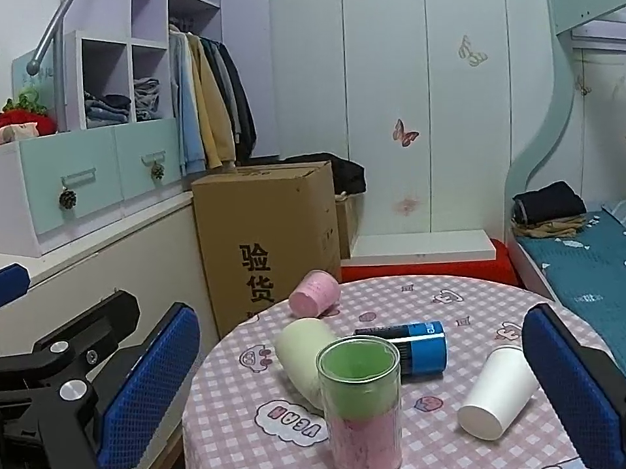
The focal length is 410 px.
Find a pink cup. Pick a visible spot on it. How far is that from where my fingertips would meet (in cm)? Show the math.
Where the fingertips would meet: pixel (361, 305), depth ≈ 12.9 cm
Pink cup: pixel (315, 293), depth ≈ 62.1 cm
Forward = object depth - fingertip depth = 62.1 - 12.9 = 49.2 cm
Right of the fingertips ≈ -6.8 cm
Down from the fingertips ≈ 12.1 cm
Total distance = sqrt(forward^2 + right^2 + down^2) = sqrt(49.2^2 + (-6.8)^2 + 12.1^2) = 51.1 cm
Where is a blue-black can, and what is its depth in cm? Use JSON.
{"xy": [411, 347], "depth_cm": 44.4}
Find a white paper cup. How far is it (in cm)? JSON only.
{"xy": [496, 393], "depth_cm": 34.1}
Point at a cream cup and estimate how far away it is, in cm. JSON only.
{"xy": [302, 357], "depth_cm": 42.5}
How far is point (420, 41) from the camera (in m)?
1.79
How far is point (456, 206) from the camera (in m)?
1.94
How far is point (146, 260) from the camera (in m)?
1.07
